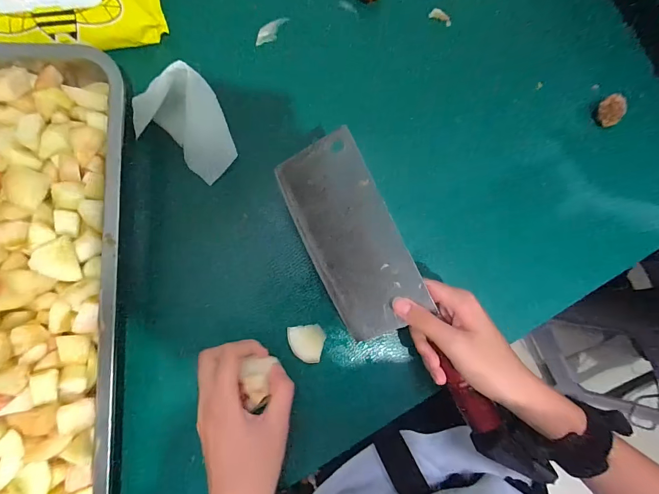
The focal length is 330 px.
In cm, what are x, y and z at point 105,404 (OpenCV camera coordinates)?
(-18.3, 12.9, 27.4)

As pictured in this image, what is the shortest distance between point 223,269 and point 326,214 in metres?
0.13

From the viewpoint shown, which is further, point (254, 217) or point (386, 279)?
point (254, 217)

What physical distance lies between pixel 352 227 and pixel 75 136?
0.25 meters

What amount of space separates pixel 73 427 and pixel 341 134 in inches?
12.50

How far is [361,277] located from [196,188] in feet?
0.62

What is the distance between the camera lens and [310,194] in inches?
11.78

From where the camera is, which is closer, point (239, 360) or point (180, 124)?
point (239, 360)

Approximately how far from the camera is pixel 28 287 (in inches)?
10.89

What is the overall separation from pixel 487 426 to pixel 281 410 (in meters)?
0.17

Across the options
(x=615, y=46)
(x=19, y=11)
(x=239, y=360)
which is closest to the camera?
(x=239, y=360)

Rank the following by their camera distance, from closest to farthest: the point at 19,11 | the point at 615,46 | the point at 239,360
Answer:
the point at 239,360 < the point at 19,11 < the point at 615,46

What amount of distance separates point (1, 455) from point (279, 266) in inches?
10.05

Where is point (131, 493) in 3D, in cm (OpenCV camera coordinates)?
(-18.7, 23.2, 31.6)

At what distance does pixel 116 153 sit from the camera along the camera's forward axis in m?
0.29

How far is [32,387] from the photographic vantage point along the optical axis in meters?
0.26

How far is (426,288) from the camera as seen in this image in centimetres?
28.8

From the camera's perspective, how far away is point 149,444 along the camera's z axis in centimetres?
33.0

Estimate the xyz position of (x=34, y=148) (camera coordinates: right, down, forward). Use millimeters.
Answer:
(-256, -86, 291)

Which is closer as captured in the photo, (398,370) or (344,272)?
(344,272)

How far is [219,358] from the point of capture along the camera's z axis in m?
0.28

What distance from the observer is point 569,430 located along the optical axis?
24.5cm

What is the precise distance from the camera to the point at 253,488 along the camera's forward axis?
24.5 centimetres
